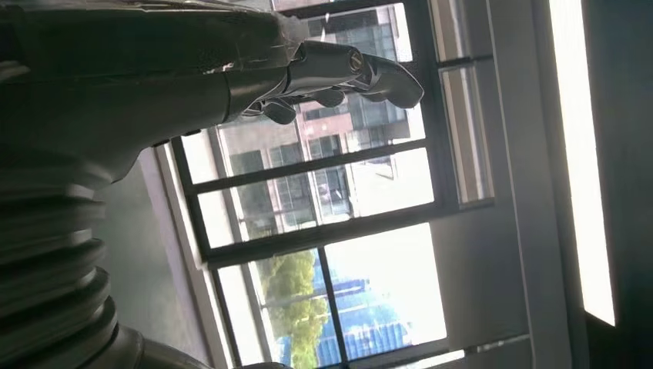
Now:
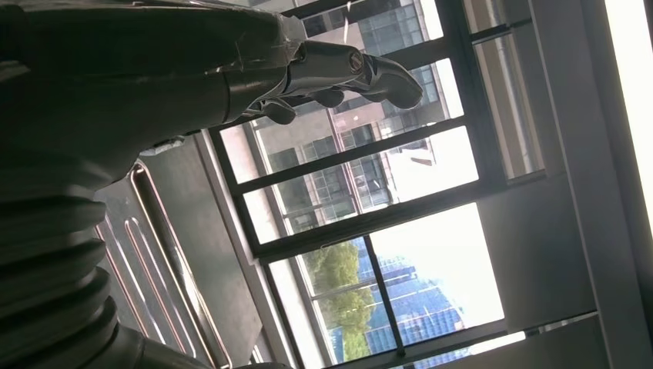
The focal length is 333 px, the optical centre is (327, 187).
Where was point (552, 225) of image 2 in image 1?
[497, 250]
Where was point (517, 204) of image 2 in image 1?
[467, 227]
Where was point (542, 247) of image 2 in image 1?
[487, 270]
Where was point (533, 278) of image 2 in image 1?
[476, 299]
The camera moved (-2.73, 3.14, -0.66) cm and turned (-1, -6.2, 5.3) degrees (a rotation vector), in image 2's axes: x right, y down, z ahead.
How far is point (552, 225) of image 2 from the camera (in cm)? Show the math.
Match in image 1: (497, 250)
Lens distortion: small
With the camera's turn undone = (497, 250) rotated by (1, 6.2, -5.3) degrees = (550, 229)
Disparity in y = 229 - 225 = 4 px, too small to triangulate
Depth: about 274.2 cm
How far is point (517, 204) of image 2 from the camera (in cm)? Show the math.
Match in image 1: (467, 227)
Lens distortion: small
With the camera's turn undone = (467, 227) rotated by (1, 6.2, -5.3) degrees = (514, 208)
Disparity in y = 208 - 204 = 4 px, too small to triangulate
Depth: about 275.6 cm
